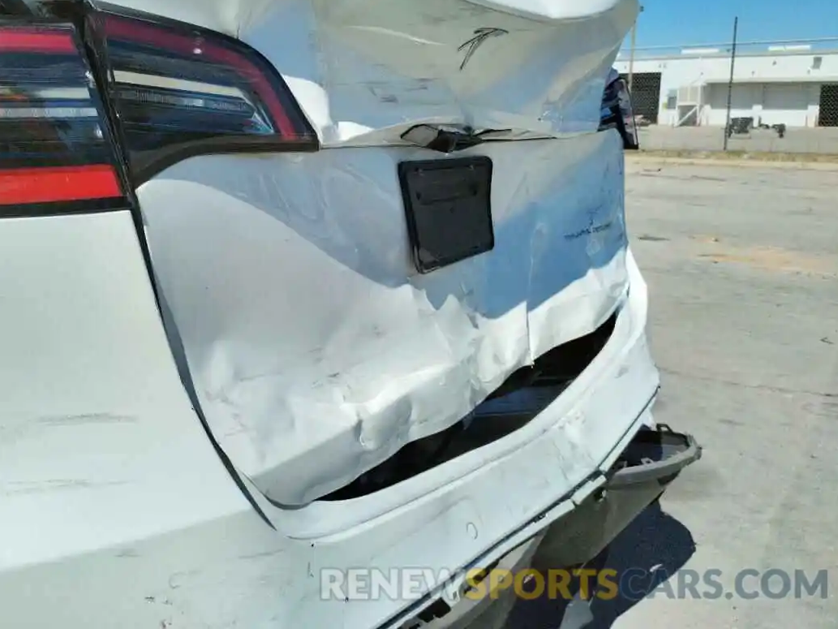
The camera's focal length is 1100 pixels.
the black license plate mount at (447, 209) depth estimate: 167 centimeters
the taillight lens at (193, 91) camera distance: 135 centimeters
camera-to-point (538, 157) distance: 191 centimeters
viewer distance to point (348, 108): 149 centimeters
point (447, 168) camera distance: 169 centimeters
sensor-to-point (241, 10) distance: 138 centimeters
